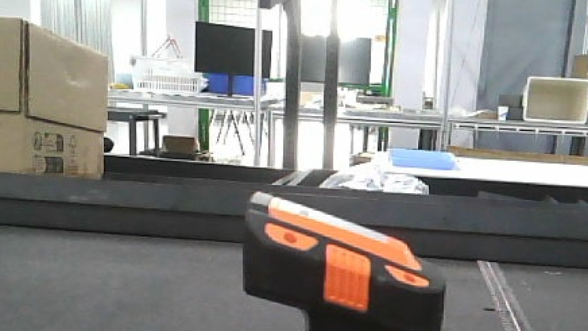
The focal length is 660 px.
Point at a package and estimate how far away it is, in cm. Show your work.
Pixel: (23, 92)
Opposite edges: (10, 170), (20, 21)
Span in the image = sqrt((20 - 10)^2 + (170 - 21)^2) = 149 px
Real span: about 21.0 cm
Distance = focal length * real span / span in the image = 660 * 21.0 / 149 = 93.0 cm
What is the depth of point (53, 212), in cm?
95.0
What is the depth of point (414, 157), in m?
2.229
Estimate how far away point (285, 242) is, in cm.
28.4
